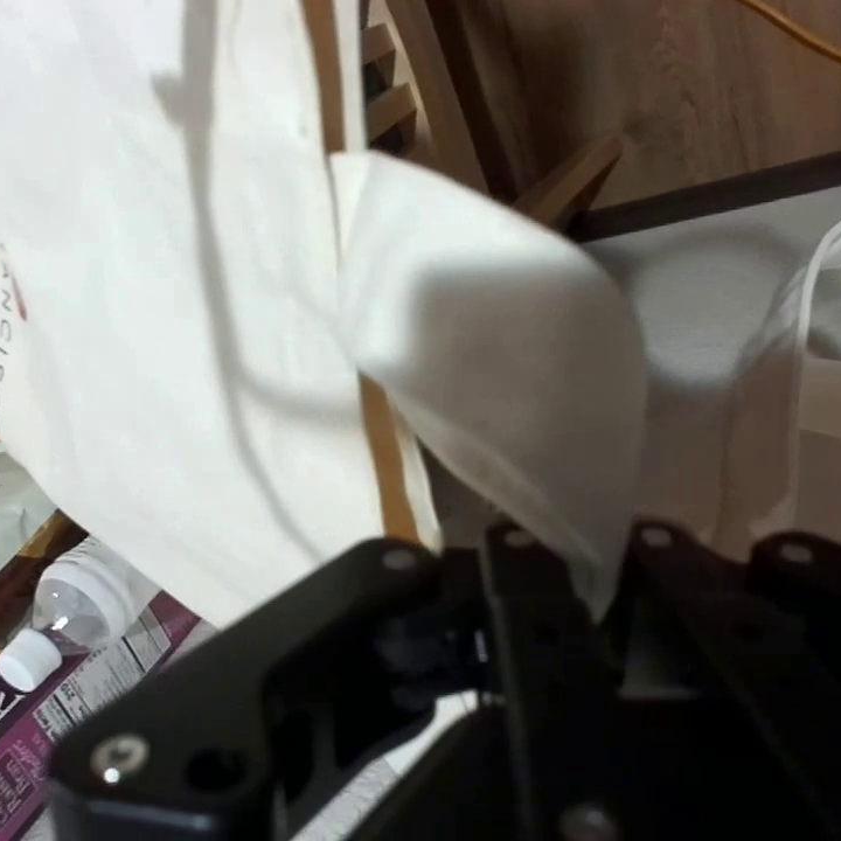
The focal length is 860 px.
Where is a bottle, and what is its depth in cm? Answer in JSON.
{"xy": [96, 591], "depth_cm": 53.9}
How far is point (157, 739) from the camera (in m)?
0.087
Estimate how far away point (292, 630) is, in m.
0.105
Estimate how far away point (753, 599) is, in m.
0.104
